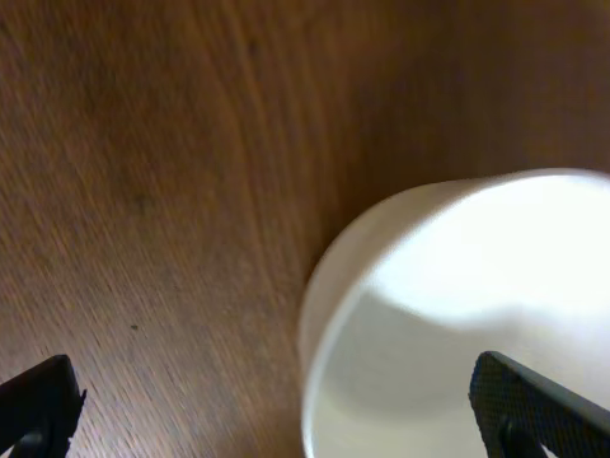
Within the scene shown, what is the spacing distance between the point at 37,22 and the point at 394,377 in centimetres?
16.3

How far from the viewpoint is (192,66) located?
0.116 m

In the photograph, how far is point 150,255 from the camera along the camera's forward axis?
12.6 cm

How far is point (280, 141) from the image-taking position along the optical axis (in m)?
0.128

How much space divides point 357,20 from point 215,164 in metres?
0.062

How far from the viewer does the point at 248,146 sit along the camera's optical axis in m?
0.126

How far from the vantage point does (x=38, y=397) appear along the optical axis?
7.7 cm

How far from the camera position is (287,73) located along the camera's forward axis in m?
0.125

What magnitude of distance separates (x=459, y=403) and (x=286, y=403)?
71 mm

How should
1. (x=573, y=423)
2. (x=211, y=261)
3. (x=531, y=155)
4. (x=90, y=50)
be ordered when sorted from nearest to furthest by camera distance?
(x=573, y=423) → (x=90, y=50) → (x=211, y=261) → (x=531, y=155)

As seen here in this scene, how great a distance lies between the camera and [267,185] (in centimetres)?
13.0

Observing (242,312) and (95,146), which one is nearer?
(95,146)

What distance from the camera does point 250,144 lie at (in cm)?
12.6

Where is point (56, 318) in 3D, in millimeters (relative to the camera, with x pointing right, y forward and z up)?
(-77, 122, -28)

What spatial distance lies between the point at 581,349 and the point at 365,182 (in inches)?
3.77

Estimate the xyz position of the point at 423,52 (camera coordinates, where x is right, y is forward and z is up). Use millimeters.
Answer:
(38, 134, 56)

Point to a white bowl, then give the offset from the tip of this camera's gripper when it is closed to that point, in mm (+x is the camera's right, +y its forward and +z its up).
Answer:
(507, 318), offset (85, 69, -1)

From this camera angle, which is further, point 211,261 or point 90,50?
point 211,261
